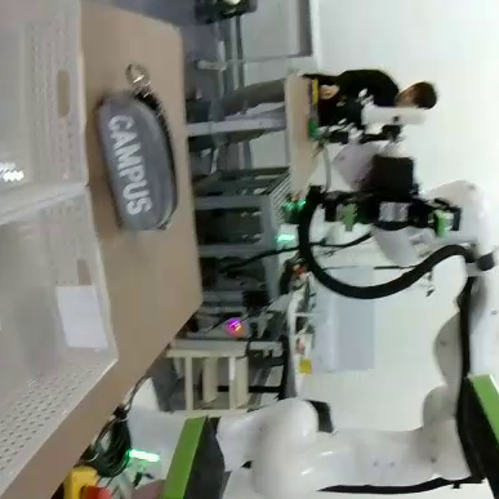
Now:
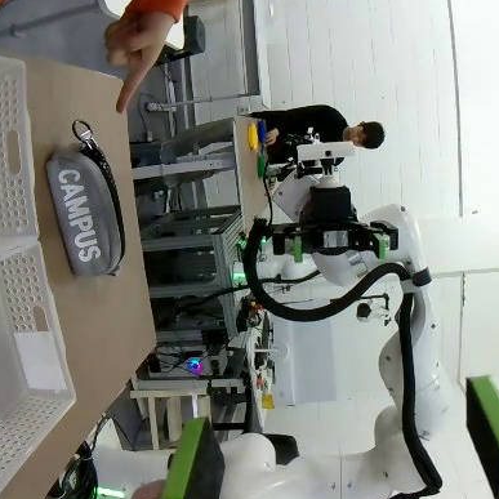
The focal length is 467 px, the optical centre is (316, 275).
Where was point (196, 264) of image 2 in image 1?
[241, 225]
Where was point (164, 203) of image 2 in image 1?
[210, 162]
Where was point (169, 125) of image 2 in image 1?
[218, 84]
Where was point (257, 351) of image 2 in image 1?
[297, 315]
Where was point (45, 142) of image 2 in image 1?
[97, 86]
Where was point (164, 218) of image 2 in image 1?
[209, 177]
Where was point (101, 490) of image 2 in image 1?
[134, 453]
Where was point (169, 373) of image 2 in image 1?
[208, 333]
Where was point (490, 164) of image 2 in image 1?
out of view
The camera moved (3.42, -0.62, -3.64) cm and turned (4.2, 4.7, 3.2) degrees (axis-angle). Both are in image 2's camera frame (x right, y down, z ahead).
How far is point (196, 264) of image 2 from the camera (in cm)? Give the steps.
In image 1: (241, 225)
Lens distortion: small
With the camera's turn undone = (241, 225) rotated by (-4.2, -4.7, -3.2) degrees = (200, 264)
Disparity in x = 200 − 196 = 4 px, too small to triangulate
Estimated depth ≈ 255.7 cm
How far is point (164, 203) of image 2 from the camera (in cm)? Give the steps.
In image 1: (210, 162)
Lens distortion: too large to triangulate
Estimated depth ≈ 304.1 cm
